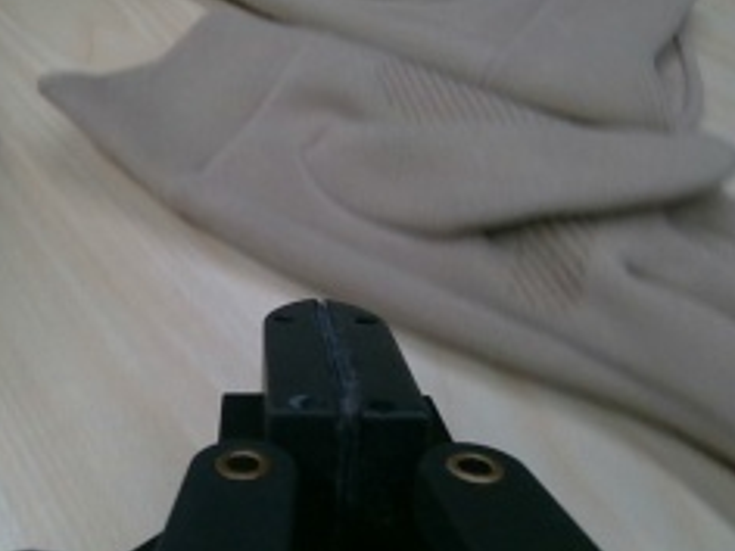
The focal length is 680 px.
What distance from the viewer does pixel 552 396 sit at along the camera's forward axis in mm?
165

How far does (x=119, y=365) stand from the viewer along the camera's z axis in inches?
6.34

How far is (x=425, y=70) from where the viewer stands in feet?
0.78

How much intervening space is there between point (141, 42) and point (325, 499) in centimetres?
21.4

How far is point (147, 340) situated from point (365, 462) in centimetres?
10.6

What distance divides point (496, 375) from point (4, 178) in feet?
0.51

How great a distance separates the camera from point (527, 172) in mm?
196

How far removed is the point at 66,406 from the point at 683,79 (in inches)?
8.32

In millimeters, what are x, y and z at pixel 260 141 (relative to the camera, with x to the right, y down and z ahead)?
(-34, -42, 210)

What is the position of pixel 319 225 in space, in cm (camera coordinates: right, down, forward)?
(-1.4, -1.4, 18.9)

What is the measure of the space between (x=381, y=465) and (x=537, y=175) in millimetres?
137

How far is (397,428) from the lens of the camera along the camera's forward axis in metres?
0.07

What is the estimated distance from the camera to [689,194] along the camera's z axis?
0.20 metres

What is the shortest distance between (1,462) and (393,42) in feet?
0.61

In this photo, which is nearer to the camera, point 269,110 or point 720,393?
point 720,393

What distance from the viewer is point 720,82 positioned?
236mm

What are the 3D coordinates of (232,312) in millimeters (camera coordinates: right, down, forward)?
(-35, 10, 173)

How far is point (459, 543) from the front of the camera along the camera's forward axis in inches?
2.43

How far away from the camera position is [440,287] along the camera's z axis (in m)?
0.18

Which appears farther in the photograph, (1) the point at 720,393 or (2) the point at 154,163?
(2) the point at 154,163

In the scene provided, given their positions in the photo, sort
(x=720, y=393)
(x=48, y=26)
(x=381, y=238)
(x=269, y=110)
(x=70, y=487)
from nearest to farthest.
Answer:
(x=70, y=487), (x=720, y=393), (x=381, y=238), (x=269, y=110), (x=48, y=26)

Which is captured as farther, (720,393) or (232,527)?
(720,393)

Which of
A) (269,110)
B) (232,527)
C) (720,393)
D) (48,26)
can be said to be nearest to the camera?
(232,527)
